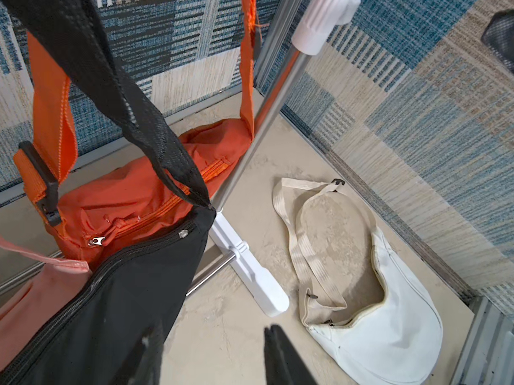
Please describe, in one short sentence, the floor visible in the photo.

The floor is a plain, light beige surface.

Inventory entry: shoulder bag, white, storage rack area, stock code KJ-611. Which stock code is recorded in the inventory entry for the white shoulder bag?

Stock code KJ-611

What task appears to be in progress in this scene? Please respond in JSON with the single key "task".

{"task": "picking up a bag from the floor and hanging it on a rack"}

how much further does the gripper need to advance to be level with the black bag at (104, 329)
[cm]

11.7cm

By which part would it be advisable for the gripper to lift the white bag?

By its shoulder strap

